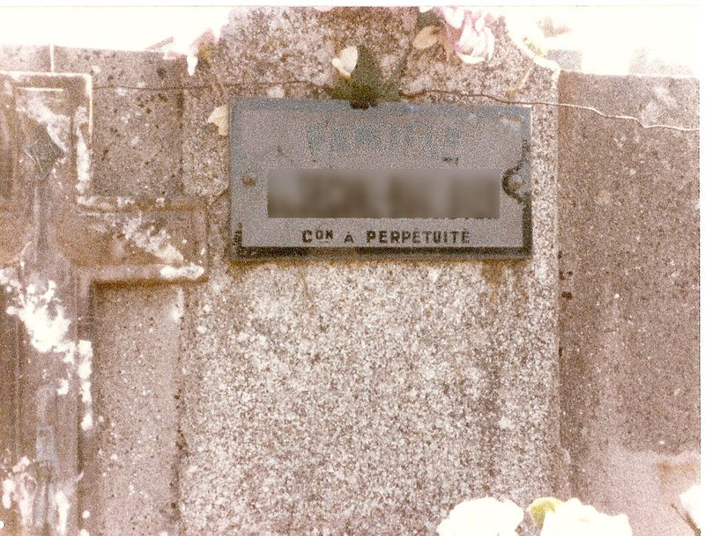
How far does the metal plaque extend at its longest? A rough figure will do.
196mm

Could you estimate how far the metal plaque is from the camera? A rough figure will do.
447mm

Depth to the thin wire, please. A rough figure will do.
455mm

